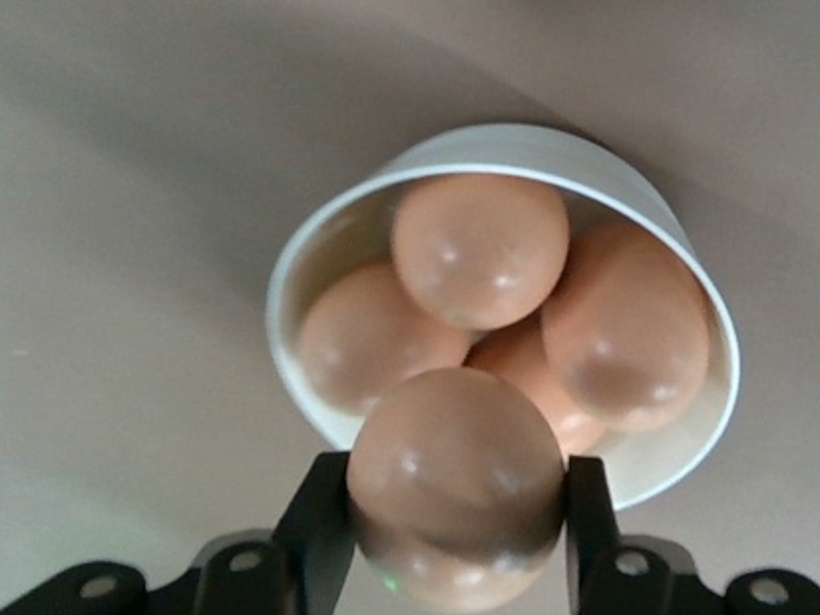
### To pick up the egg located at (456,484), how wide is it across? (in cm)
about 3.9 centimetres

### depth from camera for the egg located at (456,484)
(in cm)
about 13.2 centimetres

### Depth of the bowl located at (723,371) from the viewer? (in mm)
about 183 millimetres

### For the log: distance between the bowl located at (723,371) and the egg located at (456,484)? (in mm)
about 79 millimetres

